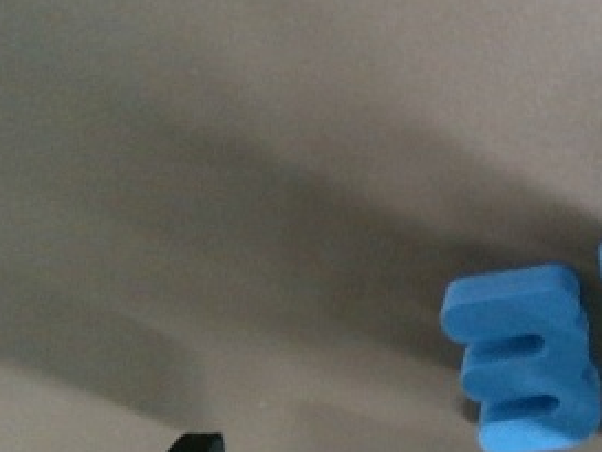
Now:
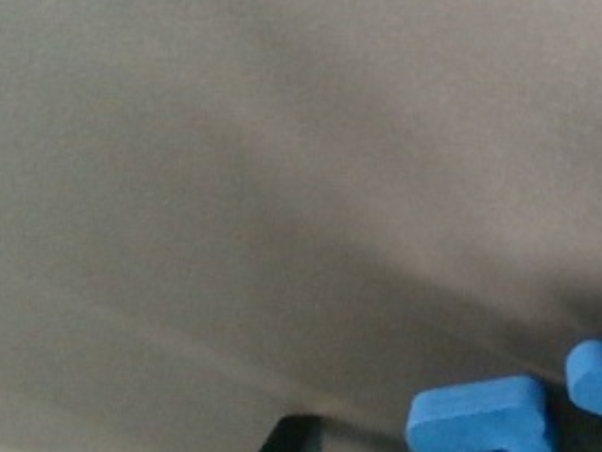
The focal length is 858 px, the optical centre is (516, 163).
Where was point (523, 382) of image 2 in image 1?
[557, 269]
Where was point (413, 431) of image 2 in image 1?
[447, 314]
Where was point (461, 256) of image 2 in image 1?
[496, 142]
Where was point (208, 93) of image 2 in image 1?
out of view
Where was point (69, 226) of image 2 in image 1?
[105, 111]
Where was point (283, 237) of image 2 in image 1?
[318, 121]
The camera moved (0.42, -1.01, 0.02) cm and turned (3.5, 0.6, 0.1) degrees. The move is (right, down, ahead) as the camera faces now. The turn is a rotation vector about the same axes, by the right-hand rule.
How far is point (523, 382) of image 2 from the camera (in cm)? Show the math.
Match in image 1: (557, 269)
Lens distortion: small
With the camera's turn undone = (557, 269) rotated by (-3.5, -0.6, -0.1) degrees = (549, 323)
Disparity in y = 323 − 382 = -59 px
Pixels from centre = 323 − 163 = 160 px
Depth = (focal length × move down − pixels from centre × move ahead) / disparity = (858 × (-1.01) − 160 × 0.02) / (-59) = (-866.58 − 3.2) / (-59) = -869.78 / (-59) = 14.7 cm
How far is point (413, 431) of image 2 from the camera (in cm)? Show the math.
Match in image 1: (447, 314)
Lens distortion: small
With the camera's turn undone = (447, 314) rotated by (-3.5, -0.6, -0.1) degrees = (437, 369)
Disparity in y = 369 − 431 = -62 px
Pixels from centre = 369 − 163 = 206 px
Depth = (focal length × move down − pixels from centre × move ahead) / disparity = (858 × (-1.01) − 206 × 0.02) / (-62) = (-866.58 − 4.12) / (-62) = -870.7 / (-62) = 14.0 cm
